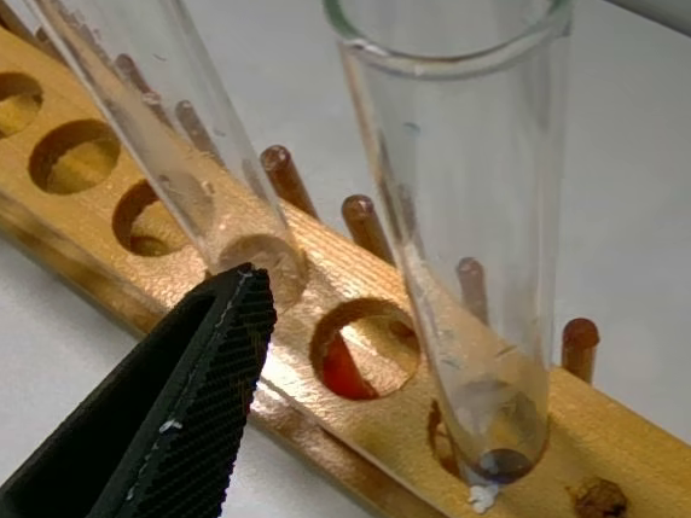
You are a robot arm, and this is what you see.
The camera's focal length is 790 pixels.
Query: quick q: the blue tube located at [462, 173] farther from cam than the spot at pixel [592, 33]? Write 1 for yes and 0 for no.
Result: 0
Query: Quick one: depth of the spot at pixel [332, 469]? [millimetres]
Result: 222 mm.
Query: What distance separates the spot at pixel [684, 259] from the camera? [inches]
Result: 9.7 in.
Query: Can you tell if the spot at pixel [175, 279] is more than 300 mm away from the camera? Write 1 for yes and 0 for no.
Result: 0
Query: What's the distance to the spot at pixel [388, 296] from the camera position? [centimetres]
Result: 16.1 cm.
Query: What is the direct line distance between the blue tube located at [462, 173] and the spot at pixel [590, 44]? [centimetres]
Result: 27.1 cm.
